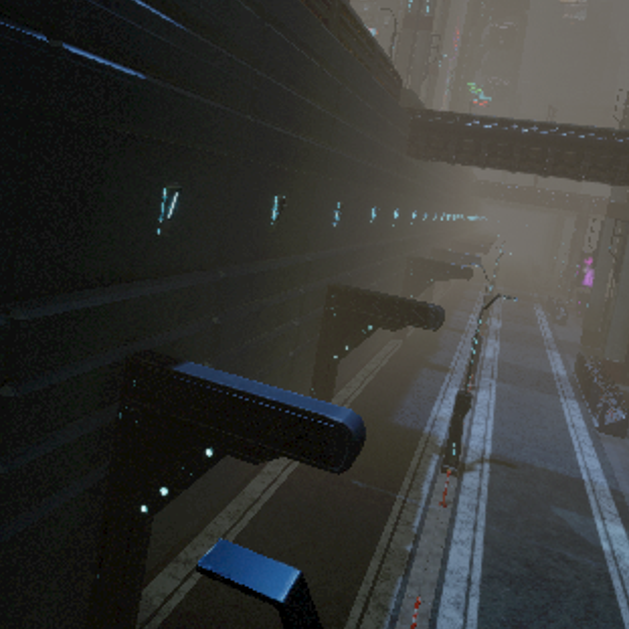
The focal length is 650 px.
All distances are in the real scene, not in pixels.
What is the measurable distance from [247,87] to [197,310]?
431 centimetres

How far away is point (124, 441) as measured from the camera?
391 inches

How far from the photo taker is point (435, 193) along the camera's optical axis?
4591 centimetres

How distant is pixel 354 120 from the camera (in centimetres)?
2013

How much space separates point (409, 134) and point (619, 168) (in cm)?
852

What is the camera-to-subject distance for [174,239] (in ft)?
35.6

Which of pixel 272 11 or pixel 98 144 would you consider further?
pixel 272 11

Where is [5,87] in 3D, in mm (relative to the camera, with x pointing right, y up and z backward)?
(-3159, 2311, -5996)

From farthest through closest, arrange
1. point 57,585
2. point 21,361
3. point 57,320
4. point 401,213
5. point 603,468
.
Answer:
point 401,213 > point 603,468 > point 57,585 > point 57,320 > point 21,361

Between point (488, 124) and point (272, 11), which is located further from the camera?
point (488, 124)

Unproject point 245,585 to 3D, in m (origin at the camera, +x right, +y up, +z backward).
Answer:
(-0.41, -1.48, -3.86)

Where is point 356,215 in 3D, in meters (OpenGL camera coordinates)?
(1.50, 3.79, -24.28)

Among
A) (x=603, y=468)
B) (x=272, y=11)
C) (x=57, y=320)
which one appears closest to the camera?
(x=57, y=320)

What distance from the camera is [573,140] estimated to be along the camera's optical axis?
2807cm

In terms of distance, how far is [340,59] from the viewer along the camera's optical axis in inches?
677

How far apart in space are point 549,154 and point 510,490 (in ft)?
47.9

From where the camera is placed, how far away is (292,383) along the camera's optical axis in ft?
67.2

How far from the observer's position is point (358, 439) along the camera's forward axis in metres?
9.05

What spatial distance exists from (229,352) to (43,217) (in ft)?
24.3

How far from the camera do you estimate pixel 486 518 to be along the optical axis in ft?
62.3

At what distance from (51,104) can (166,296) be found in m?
4.37

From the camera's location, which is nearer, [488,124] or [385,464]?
[385,464]

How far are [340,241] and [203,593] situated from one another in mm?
12799
